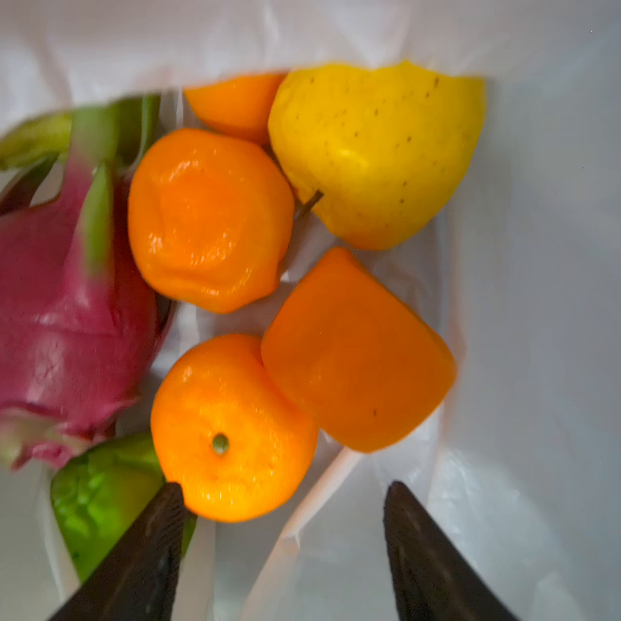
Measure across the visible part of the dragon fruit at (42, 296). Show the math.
True span ~ 11.8 cm
Edge pixels: (13, 179), (82, 452)
Span in the image = sqrt((82 - 13)**2 + (452 - 179)**2) = 282 px
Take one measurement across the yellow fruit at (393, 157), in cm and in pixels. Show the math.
True span ~ 6.9 cm
Edge pixels: (269, 132), (464, 172)
Span in the image = sqrt((464 - 269)**2 + (172 - 132)**2) = 199 px
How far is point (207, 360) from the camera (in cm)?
14.5
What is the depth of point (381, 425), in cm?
11.6
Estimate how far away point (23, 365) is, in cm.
13.0
